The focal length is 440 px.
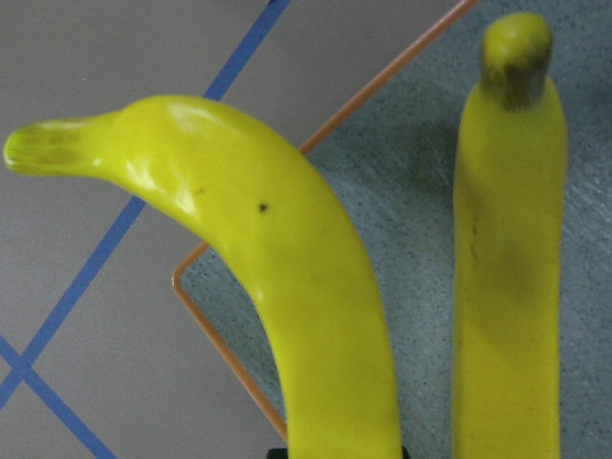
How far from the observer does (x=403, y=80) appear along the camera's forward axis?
0.171m

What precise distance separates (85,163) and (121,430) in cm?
19.3

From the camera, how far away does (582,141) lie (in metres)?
0.170

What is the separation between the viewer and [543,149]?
0.139 m

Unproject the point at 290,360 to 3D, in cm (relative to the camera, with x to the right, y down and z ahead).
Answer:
(-0.4, 3.4, 11.8)

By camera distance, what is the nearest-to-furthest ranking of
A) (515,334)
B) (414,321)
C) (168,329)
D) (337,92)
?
(515,334) < (414,321) < (337,92) < (168,329)

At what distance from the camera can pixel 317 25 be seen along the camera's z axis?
23.8cm

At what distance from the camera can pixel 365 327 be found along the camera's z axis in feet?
0.384

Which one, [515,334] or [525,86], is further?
[515,334]

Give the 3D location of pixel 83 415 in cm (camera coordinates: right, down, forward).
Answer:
(-13.5, 11.2, 27.0)

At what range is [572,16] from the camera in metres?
0.159

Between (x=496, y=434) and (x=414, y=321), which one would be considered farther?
(x=414, y=321)

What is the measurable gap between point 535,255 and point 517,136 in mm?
41

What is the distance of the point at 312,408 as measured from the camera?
0.383ft

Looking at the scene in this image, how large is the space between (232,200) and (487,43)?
8.7 centimetres

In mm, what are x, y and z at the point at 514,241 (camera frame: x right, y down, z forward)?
(70, 3, 149)

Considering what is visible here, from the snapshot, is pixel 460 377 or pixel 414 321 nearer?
pixel 460 377

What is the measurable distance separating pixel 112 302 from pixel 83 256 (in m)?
0.034

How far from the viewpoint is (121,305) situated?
0.264m

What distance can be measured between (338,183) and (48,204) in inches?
7.81

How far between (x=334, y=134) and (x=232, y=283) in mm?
74

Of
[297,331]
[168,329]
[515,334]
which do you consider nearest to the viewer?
[297,331]

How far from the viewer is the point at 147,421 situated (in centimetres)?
26.0
